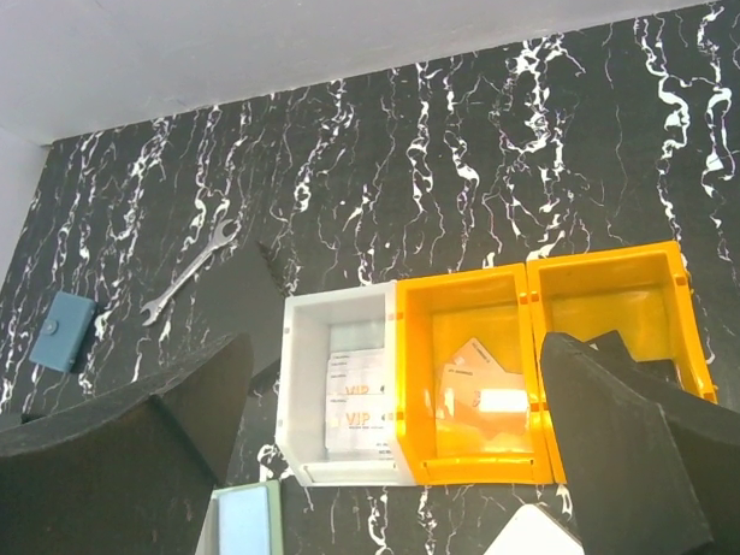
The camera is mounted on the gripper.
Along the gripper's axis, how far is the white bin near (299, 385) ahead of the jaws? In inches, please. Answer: 6.5 in.
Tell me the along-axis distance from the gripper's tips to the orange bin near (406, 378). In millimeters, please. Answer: 141 mm.
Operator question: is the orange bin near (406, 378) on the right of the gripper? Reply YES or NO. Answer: YES.
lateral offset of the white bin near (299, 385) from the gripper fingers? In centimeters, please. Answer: Left by 9.1 cm.
